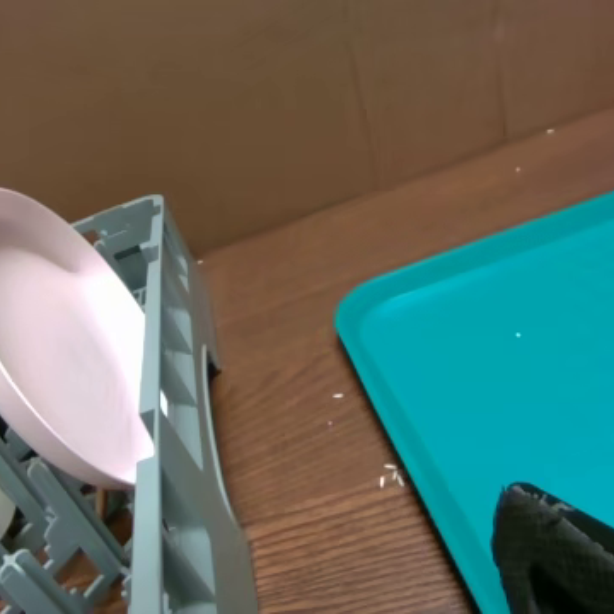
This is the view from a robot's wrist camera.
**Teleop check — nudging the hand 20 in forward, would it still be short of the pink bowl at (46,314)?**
No.

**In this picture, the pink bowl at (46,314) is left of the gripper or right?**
left

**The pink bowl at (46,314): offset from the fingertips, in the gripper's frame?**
Left by 4.1 in; down by 2.7 in; forward by 8.1 in.

